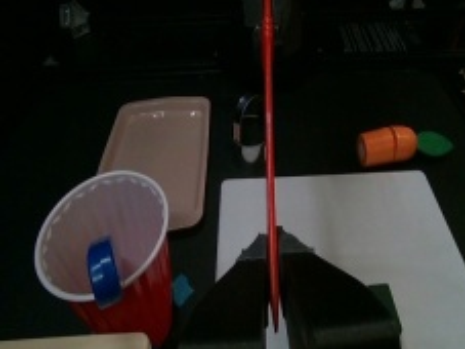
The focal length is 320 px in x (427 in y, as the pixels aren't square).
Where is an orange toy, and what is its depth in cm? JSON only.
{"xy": [384, 146], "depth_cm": 44.0}
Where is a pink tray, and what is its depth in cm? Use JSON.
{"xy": [164, 142], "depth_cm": 51.8}
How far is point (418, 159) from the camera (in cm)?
46.4
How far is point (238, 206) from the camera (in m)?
0.422
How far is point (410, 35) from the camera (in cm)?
71.5
